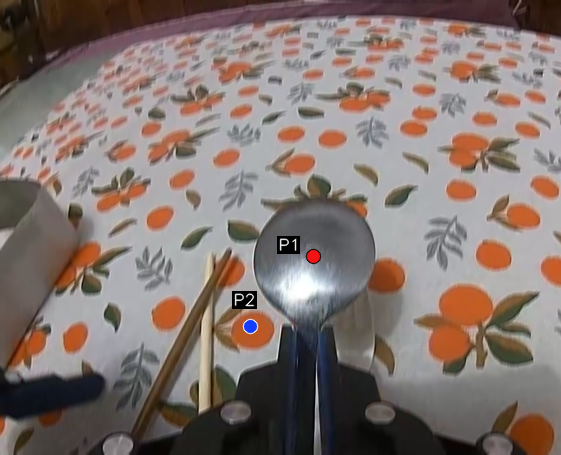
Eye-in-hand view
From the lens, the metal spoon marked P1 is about 12.6 centimetres away.
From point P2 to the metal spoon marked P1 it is 7.7 centimetres.
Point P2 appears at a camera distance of 18.6 centimetres.
